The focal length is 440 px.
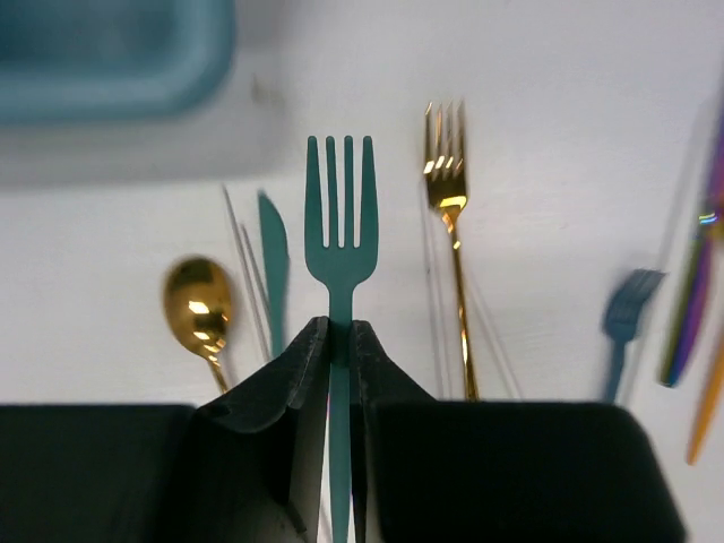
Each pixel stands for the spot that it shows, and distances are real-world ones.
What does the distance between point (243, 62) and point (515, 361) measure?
0.230 m

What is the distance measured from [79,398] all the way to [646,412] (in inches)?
13.83

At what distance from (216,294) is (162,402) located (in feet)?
0.257

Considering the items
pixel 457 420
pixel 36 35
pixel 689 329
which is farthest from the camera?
pixel 689 329

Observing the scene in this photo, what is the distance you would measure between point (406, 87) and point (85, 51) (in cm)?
16.5

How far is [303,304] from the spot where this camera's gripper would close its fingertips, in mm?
111

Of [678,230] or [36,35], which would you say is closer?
[36,35]

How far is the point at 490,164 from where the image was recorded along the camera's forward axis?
0.246m

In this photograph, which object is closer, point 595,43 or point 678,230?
point 595,43

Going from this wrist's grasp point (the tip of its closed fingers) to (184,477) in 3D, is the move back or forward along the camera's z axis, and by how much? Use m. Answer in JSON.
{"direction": "back", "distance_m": 0.111}

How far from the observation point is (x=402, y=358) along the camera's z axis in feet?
0.870

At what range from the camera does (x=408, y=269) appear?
256 mm

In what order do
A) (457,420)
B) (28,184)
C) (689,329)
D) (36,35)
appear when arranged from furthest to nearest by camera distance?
(689,329) → (28,184) → (36,35) → (457,420)

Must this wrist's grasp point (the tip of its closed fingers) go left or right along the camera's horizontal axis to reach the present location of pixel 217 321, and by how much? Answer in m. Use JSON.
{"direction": "left", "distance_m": 0.074}

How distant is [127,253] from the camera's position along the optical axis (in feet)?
0.816

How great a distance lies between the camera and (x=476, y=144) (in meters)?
0.244

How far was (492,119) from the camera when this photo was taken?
0.242 m

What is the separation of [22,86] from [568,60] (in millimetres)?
263

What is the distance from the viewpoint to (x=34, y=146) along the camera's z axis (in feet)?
0.776

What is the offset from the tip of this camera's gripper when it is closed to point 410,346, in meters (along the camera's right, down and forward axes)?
(0.037, 0.024, 0.115)

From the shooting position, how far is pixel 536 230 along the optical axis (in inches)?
9.98

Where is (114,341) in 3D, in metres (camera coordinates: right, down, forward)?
(-0.143, 0.037, 0.258)

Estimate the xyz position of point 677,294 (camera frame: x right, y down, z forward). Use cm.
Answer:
(19.2, 1.0, 26.3)

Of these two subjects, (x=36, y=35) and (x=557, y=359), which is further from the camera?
(x=557, y=359)

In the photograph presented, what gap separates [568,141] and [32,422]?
270mm

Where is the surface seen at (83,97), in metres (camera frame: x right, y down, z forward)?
(-0.114, -0.075, 0.182)

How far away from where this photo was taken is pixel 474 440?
0.105ft
